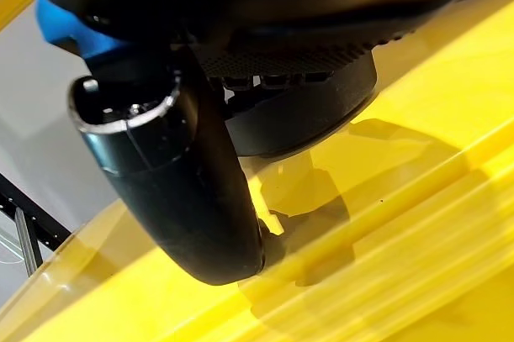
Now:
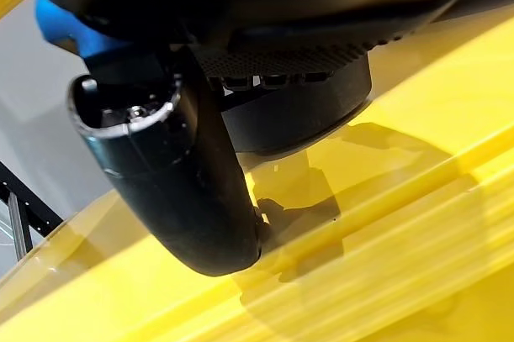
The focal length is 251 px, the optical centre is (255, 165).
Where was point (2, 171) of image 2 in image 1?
[5, 185]
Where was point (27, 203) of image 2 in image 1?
[34, 218]
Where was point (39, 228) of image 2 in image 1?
[47, 243]
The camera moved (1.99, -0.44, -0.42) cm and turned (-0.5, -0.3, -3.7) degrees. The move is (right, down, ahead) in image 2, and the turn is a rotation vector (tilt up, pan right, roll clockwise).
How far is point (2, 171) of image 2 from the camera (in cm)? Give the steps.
In image 1: (5, 185)
Lens distortion: small
Without the rotation = (5, 185) rotated by (0.5, 0.3, 3.7) degrees = (7, 167)
Parallax in x = 7 - 2 = 5 px, too small to triangulate
Depth by eye ≈ 60.2 cm
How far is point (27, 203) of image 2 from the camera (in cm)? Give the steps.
In image 1: (34, 218)
Lens distortion: small
Without the rotation = (34, 218) rotated by (0.5, 0.3, 3.7) degrees = (34, 201)
Parallax in x = 34 - 27 = 7 px, too small to triangulate
Depth by eye ≈ 63.4 cm
